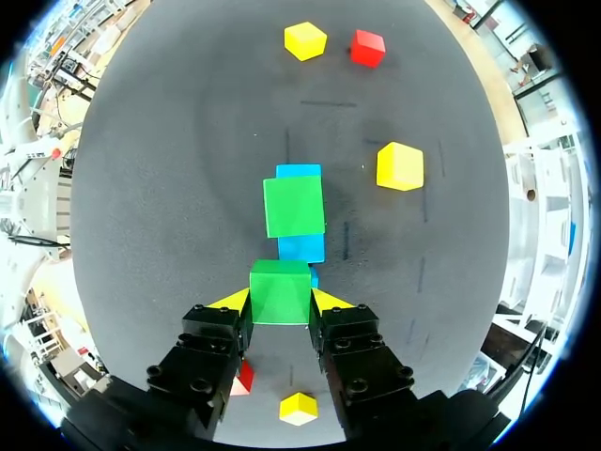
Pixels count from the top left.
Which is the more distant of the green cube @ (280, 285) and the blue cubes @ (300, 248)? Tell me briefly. The blue cubes, by depth.
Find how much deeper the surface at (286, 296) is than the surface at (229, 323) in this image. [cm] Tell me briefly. Close to 3.1cm.
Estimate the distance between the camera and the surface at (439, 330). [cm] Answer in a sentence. The surface at (439, 330) sits about 15.8cm away.
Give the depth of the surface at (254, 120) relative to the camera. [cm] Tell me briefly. About 15.7cm.
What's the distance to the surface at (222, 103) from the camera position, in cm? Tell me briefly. Maybe 15.7cm.
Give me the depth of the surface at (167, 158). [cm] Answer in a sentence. I'd estimate 15.8cm.
